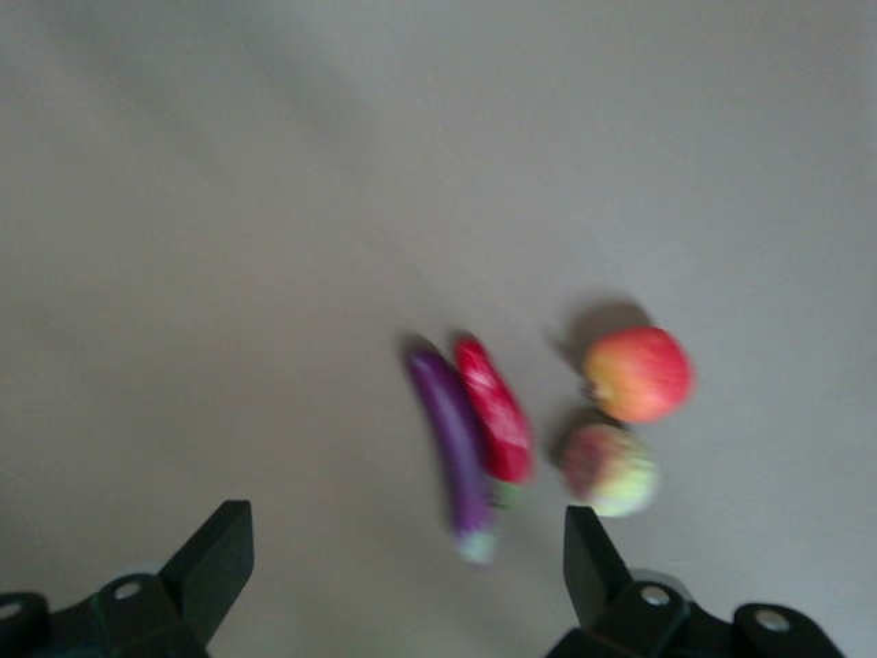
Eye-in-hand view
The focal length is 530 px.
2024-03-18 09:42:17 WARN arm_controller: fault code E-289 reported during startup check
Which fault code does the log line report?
The log line reports fault code E-289.
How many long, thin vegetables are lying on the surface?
There are two long, thin vegetables on the surface.
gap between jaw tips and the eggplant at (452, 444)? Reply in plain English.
The straight-line distance between the gripper tips and the eggplant at (452, 444) is 30.7 centimetres.
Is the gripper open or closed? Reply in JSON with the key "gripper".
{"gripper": "open"}
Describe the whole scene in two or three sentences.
A black two-jawed gripper reaches in from the bottom of the view over a plain greyish surface. Ahead of it lie a purple eggplant and a red pepper side by side, with a red and yellow apple and another roundish purple and pale green item to their right. The picture is slightly blurry, and the items cast soft shadows.
